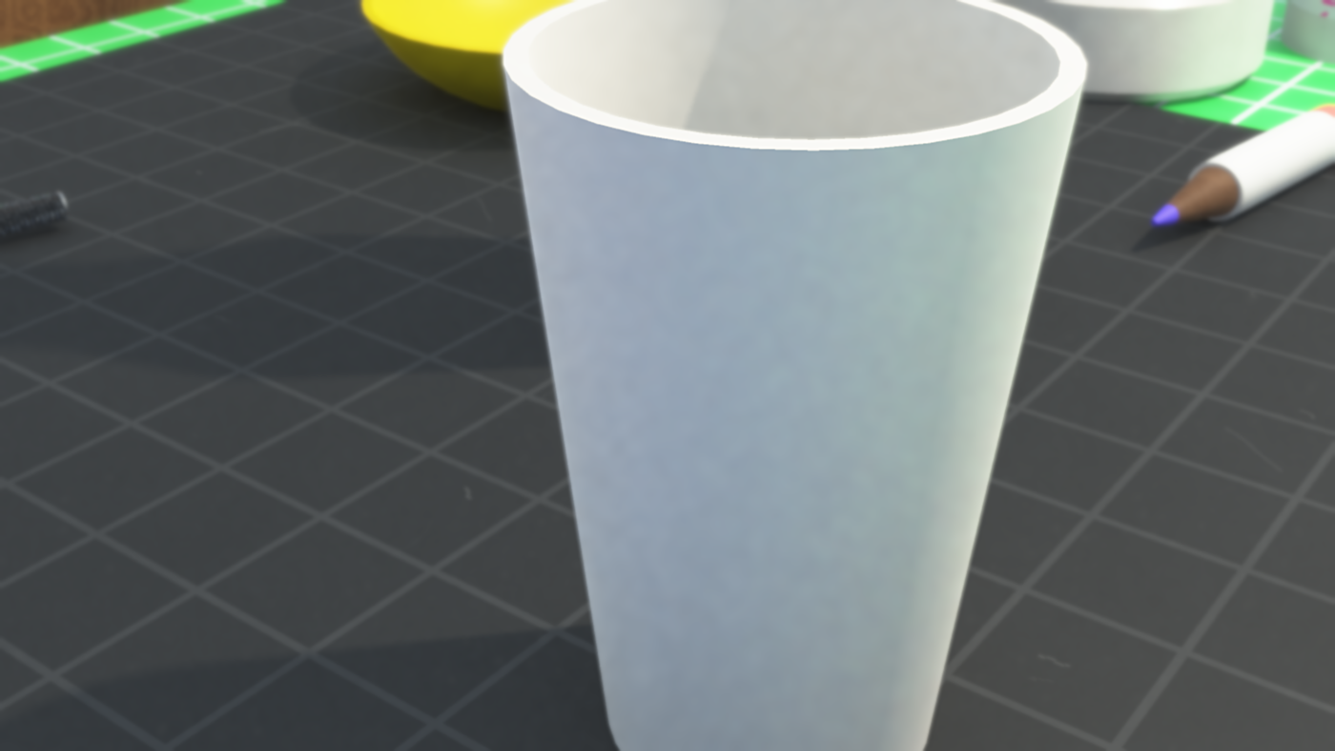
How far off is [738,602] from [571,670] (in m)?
0.060

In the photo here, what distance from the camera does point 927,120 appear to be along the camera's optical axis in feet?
0.723

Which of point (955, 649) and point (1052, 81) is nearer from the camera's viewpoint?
point (1052, 81)

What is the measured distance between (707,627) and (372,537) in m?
0.100

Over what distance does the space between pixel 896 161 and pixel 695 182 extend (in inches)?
0.84

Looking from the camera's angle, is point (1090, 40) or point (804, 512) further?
point (1090, 40)

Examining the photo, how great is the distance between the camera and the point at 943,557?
0.671ft

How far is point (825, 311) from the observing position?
17.3 cm

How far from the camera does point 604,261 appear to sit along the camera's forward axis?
7.06 inches

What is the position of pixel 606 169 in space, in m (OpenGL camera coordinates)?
(-0.007, 0.023, -0.172)

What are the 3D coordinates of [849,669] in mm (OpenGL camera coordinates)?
(24, -39, -206)

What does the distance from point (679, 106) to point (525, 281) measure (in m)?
0.158

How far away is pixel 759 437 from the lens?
0.601 ft

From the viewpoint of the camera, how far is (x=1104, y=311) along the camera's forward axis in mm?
363

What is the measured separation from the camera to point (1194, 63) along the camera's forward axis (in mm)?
487

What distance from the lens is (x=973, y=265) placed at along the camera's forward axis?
17.7cm

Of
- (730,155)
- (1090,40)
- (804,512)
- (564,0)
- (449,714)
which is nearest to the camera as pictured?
(730,155)

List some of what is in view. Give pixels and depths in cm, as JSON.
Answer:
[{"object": "marker", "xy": [1255, 170], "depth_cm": 40.6}]
